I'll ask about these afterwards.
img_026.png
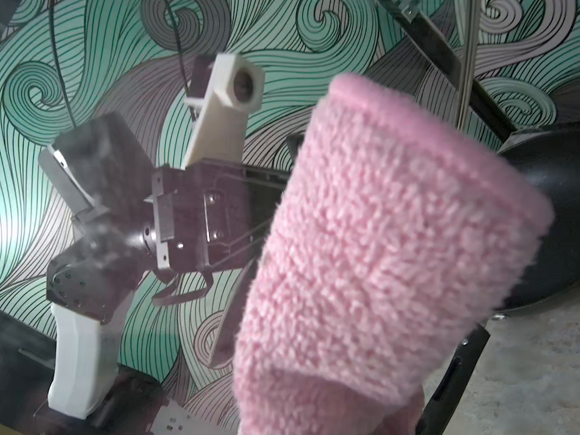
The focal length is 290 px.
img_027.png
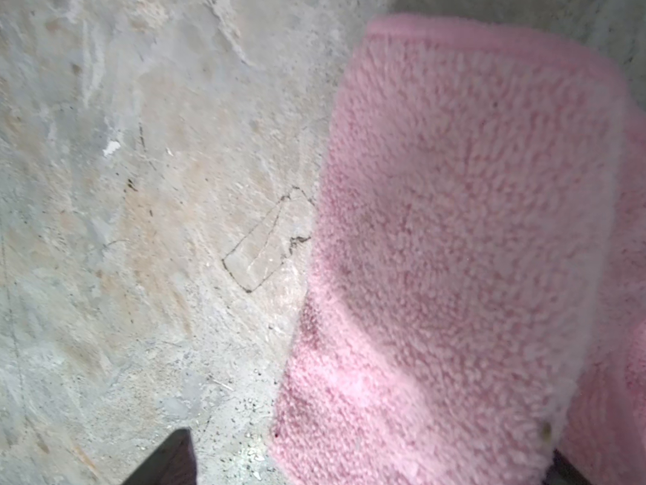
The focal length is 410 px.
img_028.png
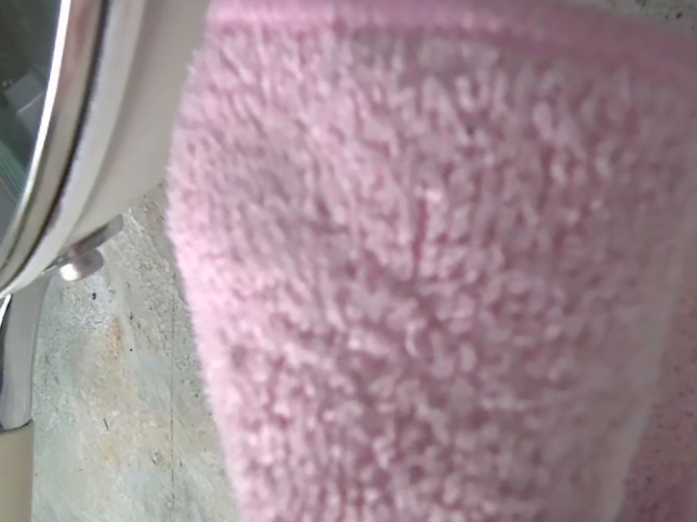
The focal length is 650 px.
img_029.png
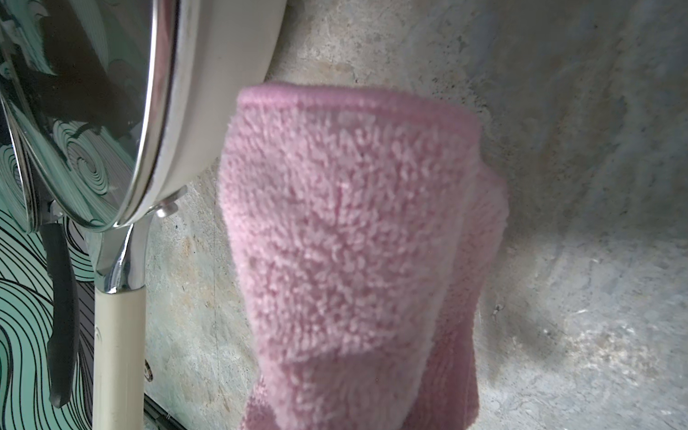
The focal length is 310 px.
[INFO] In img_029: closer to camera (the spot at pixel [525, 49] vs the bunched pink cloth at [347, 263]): bunched pink cloth at [347, 263]
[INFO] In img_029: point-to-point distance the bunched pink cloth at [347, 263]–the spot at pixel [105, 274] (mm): 193
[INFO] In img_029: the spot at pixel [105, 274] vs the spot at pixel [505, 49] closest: spot at pixel [505, 49]
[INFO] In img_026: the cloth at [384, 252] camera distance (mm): 52
